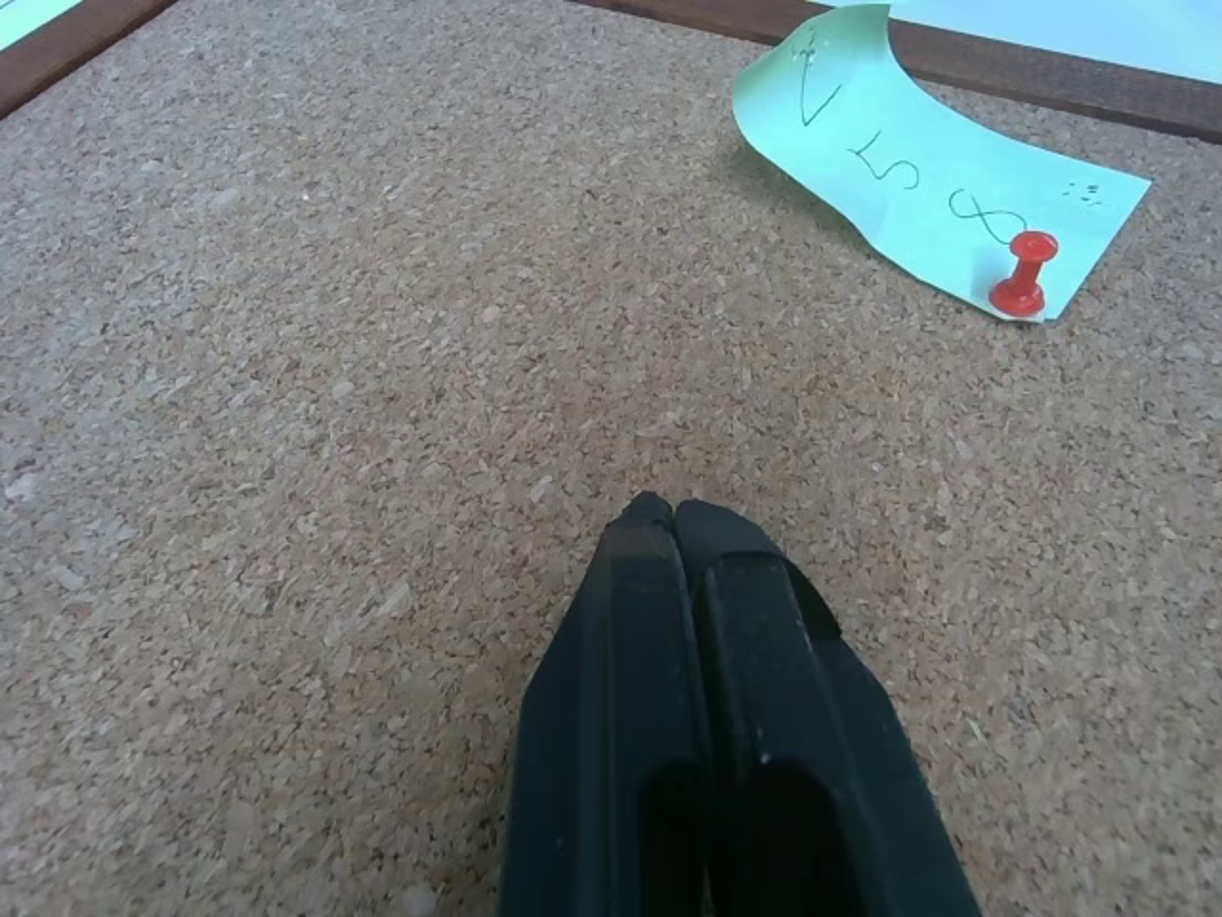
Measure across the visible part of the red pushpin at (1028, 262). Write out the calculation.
Physical size ≈ 1.4 cm
Endpoints: (1011, 316), (1039, 231)
Size in the image = √((1039 - 1011)² + (316 - 231)²) = 89 px
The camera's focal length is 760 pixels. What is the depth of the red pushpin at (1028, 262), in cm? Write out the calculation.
Distance = focal length × physical size / size in the image = 760 × 1.4 / 89 = 12.0 cm
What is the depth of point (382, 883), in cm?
8.2
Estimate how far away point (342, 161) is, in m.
0.151
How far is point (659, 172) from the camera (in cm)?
14.8
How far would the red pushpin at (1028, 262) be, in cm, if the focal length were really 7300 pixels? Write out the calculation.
Distance = focal length × physical size / size in the image = 7300 × 1.4 / 89 = 114.8 cm
